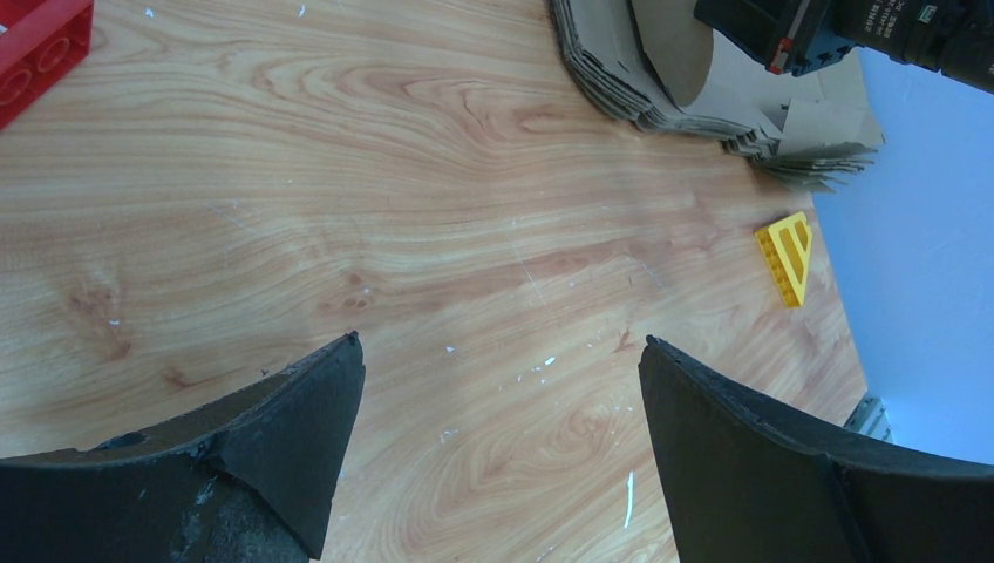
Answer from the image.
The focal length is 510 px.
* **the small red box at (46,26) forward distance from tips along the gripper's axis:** 6.7 centimeters
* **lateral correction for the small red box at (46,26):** left by 13.0 centimeters
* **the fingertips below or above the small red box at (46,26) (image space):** below
